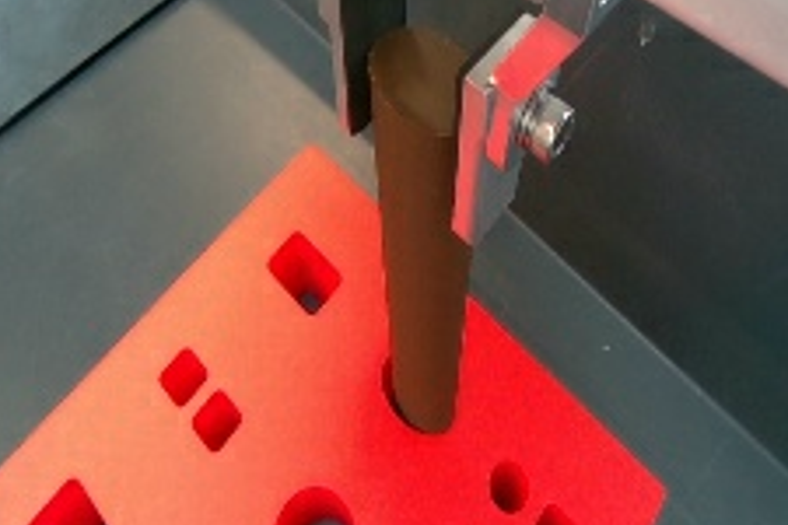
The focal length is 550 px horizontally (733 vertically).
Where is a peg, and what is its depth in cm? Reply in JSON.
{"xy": [422, 239], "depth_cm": 16.0}
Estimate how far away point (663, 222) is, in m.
0.290
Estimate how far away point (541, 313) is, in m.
0.334
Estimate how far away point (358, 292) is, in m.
0.281
